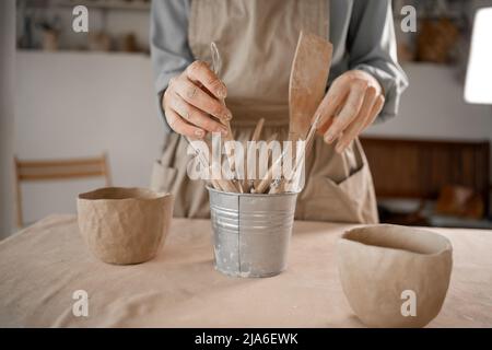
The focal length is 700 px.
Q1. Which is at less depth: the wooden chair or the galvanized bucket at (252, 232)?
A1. The galvanized bucket.

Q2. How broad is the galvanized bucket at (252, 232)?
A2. About 118 mm.

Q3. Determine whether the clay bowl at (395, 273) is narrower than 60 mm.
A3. No.

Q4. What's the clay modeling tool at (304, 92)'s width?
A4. About 52 mm.

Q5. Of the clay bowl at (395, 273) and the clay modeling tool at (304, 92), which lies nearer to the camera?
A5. The clay bowl.

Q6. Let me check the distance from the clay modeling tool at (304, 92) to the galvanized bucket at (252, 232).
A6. About 233 mm.

